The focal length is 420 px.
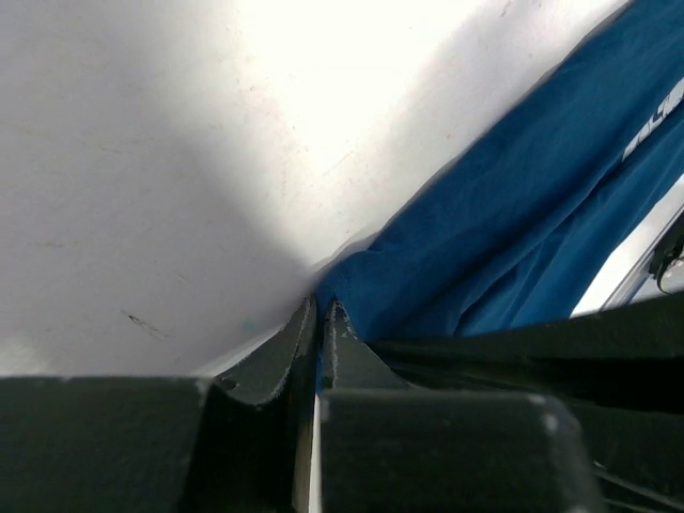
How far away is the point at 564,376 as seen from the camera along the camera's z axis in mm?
125

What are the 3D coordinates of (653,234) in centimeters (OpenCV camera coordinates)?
(36.0, -2.8, 47.6)

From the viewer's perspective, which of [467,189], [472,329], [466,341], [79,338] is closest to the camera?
[79,338]

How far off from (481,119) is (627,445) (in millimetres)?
128

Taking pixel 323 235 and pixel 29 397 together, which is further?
pixel 323 235

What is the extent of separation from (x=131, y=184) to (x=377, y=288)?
101 mm

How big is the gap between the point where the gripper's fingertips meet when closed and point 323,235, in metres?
0.026

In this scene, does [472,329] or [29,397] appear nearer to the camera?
[29,397]

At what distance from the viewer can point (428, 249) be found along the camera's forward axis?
181 mm

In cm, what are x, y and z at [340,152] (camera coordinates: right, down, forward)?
(0.0, -3.4, 13.4)

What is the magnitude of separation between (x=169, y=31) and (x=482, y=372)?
0.132m

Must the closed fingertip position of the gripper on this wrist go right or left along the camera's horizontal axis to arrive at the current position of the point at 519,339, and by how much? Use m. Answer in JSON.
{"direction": "right", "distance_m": 0.064}

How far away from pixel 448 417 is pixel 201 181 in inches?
3.71

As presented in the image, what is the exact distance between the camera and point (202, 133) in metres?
0.104

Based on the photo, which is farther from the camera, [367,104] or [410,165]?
[410,165]

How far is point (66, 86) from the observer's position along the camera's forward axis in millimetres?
83

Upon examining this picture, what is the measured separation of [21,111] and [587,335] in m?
0.149

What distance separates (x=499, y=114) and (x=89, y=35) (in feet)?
0.515

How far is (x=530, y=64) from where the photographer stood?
180mm

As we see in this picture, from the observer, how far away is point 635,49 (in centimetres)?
22.1

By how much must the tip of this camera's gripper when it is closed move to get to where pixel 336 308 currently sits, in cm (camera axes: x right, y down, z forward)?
(0.5, -0.2, -1.7)

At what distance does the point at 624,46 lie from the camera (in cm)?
21.1

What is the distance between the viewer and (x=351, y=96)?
128 mm

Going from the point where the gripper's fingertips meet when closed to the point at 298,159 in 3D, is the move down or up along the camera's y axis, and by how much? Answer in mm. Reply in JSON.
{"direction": "up", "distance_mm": 47}

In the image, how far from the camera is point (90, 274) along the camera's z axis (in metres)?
0.101

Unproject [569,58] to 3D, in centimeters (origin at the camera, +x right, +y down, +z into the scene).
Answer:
(10.9, -9.6, 19.8)

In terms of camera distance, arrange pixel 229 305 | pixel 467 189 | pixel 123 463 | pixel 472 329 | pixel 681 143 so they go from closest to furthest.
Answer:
pixel 123 463, pixel 229 305, pixel 467 189, pixel 472 329, pixel 681 143
